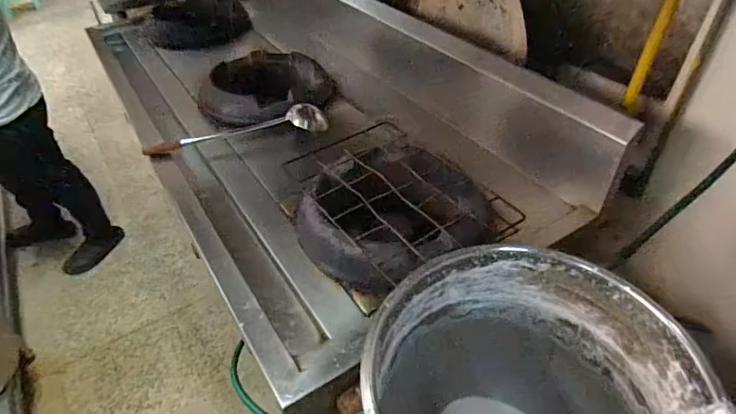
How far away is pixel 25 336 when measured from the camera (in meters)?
1.75

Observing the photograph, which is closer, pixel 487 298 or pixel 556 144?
pixel 487 298

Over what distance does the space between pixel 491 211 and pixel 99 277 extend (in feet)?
5.64

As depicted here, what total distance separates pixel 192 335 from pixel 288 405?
117.3cm

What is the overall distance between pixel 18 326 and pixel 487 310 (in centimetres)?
189.2

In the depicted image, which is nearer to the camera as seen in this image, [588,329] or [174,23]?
[588,329]

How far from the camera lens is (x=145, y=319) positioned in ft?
5.97

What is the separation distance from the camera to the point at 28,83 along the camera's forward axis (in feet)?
5.06

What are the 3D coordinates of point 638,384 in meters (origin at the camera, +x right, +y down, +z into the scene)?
(0.344, 0.226, 0.589)

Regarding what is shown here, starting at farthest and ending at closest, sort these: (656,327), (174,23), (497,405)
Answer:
(174,23), (497,405), (656,327)

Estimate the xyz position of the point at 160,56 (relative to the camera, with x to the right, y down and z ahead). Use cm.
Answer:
(-83.1, -60.5, 185.6)

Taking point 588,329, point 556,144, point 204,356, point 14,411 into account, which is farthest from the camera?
point 204,356

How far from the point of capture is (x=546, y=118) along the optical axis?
1.03 m

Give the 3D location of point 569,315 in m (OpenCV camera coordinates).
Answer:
(0.284, 0.153, 0.652)

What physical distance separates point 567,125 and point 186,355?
1485mm

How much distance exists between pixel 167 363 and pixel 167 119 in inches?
34.48

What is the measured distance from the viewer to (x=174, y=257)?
2022mm

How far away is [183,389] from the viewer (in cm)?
159.5

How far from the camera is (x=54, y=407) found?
62.78 inches

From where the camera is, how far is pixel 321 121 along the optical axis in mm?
1317

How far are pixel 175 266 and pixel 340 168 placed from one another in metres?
1.22

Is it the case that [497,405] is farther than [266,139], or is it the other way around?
[266,139]

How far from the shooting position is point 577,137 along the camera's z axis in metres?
0.97
